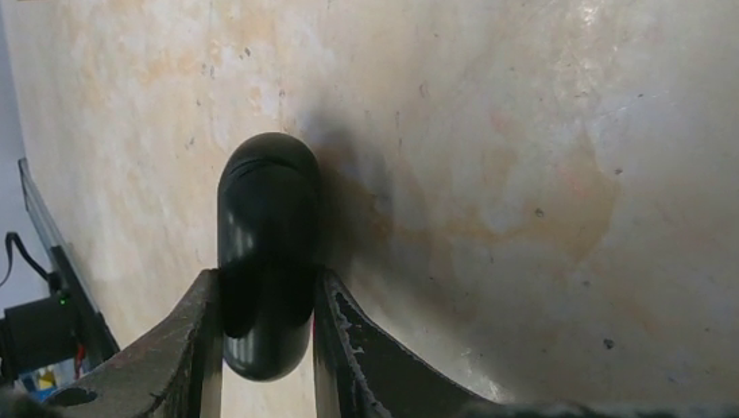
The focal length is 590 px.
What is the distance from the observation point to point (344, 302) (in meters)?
0.12

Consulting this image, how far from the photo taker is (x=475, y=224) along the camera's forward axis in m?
0.12

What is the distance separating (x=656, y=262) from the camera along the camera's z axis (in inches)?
3.67

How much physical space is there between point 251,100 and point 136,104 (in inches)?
4.77

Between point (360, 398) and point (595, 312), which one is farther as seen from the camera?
point (595, 312)

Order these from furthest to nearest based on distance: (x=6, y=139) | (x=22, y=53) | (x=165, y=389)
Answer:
(x=6, y=139), (x=22, y=53), (x=165, y=389)

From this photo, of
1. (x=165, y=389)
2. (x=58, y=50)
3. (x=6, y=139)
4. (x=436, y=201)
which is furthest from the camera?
(x=6, y=139)

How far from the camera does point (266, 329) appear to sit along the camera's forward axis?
135 mm

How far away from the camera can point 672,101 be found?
0.09m

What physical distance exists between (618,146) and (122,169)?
289mm

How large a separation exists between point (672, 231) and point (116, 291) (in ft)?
1.28

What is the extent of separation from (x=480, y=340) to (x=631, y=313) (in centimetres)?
3.4

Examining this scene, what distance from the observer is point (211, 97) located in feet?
0.67

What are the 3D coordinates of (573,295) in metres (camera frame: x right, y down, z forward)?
(0.034, 0.015, 0.106)

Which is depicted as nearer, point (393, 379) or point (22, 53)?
point (393, 379)

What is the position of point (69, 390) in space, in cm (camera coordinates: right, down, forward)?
(-3.9, 2.3, 7.1)

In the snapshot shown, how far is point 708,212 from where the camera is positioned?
0.09 meters

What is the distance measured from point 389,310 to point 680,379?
68 mm

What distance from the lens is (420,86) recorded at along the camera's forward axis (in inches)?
4.83

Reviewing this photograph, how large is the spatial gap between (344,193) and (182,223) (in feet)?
0.43

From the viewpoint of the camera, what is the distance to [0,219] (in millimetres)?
727

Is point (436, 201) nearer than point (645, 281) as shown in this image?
No

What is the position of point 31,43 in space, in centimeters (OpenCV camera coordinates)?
(-29.8, -14.7, 47.7)
